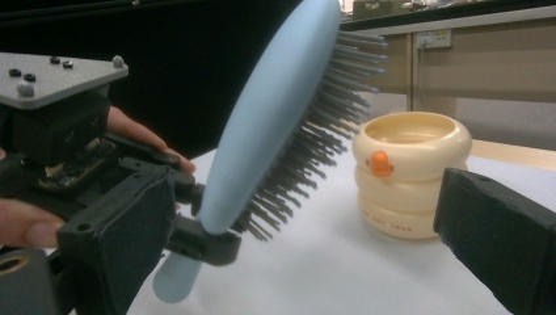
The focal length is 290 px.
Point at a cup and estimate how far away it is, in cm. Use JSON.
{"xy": [411, 173], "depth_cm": 23.8}
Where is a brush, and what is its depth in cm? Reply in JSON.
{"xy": [276, 112], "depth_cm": 10.6}
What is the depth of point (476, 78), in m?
1.528
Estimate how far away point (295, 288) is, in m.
0.249
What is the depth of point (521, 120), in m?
1.463
